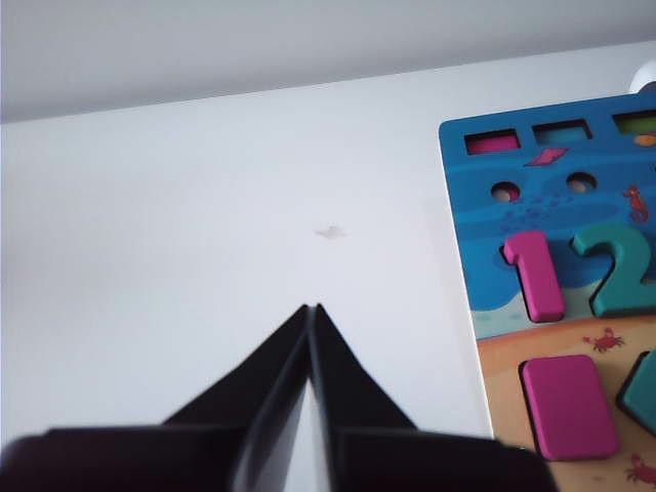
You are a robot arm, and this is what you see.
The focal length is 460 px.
The camera's distance to the spot at pixel 317,293 comes out to 11.2in.
From the spot at pixel 222,297 to the spot at pixel 579,396 it is 8.0in.
The 3D distance between the spot at pixel 270,198 and the spot at pixel 41,324 comes to 6.9in.
The estimated depth of the spot at pixel 222,297 from the camera is 11.6in.
When the spot at pixel 41,324 and the spot at pixel 579,396 are compared by camera distance, the farther is the spot at pixel 41,324.
From the spot at pixel 586,256 to the spot at pixel 38,99 it is 23.9in.
In terms of distance to the camera, between the spot at pixel 270,198 and the spot at pixel 586,256 the larger belongs to the spot at pixel 270,198.
Along the camera's viewing axis, the spot at pixel 38,99 is 21.8in out.
